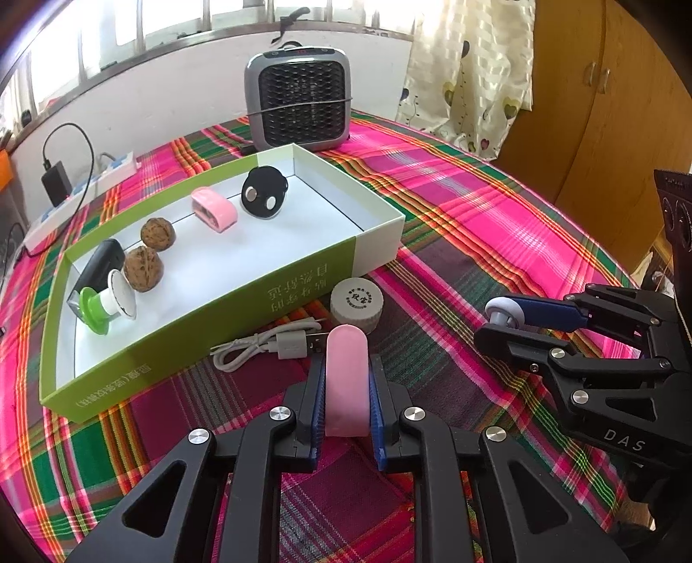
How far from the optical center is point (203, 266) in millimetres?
164

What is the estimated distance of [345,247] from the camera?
132 millimetres

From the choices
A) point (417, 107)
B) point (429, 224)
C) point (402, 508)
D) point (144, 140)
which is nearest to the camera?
point (402, 508)

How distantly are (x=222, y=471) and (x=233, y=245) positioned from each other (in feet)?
0.499

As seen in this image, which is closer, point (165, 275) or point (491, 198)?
point (165, 275)

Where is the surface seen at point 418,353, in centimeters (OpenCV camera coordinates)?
(3.8, 3.1, 13.4)

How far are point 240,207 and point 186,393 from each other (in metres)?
0.155

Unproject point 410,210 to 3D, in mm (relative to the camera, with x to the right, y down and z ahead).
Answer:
(55, -71, 214)

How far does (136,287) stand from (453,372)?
0.199 meters

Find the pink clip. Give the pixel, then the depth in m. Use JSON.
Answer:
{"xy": [347, 381], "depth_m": 0.101}

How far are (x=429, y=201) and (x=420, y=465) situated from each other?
0.714ft

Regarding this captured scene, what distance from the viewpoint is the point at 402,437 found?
0.072m

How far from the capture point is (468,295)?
16.0cm

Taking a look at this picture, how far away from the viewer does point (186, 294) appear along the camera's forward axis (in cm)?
14.9

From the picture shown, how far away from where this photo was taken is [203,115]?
404 millimetres

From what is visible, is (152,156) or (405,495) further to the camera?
(152,156)

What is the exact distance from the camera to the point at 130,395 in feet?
0.336

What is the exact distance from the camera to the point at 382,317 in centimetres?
14.7

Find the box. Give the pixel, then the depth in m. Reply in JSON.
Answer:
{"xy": [303, 277], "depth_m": 0.129}
